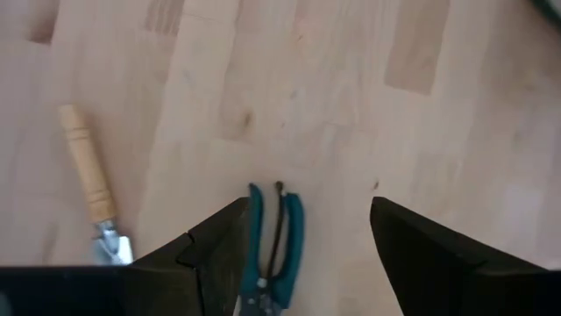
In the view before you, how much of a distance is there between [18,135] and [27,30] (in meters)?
0.088

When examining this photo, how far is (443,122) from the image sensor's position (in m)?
0.272

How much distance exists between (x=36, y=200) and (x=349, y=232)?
27.4cm

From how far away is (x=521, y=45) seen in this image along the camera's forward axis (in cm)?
27.9

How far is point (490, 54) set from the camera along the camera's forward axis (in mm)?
276

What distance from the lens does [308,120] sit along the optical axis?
0.259m

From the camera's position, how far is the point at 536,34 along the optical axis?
0.918 ft

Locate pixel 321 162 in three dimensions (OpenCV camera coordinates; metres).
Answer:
(0.036, 0.003, 0.261)

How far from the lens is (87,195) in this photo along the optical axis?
22.8cm

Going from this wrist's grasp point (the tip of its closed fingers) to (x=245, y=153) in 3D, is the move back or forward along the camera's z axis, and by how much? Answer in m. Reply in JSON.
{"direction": "forward", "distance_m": 0.145}

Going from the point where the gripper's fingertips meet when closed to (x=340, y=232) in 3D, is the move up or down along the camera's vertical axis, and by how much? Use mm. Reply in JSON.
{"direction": "down", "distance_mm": 49}

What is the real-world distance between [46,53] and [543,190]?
0.480 metres

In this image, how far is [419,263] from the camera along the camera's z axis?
0.074m

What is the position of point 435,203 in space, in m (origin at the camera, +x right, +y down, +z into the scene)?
(0.148, 0.043, 0.272)

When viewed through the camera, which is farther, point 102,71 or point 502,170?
point 502,170

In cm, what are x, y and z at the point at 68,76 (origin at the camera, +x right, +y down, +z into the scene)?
(-18.2, -7.0, 23.9)

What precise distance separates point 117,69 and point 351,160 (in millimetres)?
222

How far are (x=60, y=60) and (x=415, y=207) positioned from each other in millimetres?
343

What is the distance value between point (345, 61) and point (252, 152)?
0.120 metres

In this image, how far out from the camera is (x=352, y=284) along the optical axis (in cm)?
26.4

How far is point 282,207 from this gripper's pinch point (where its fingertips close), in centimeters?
14.5

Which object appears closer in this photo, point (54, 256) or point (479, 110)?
point (54, 256)

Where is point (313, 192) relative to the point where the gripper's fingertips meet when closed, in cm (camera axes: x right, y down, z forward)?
(1.8, 1.2, 15.1)

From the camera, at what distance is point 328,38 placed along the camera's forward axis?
0.260m
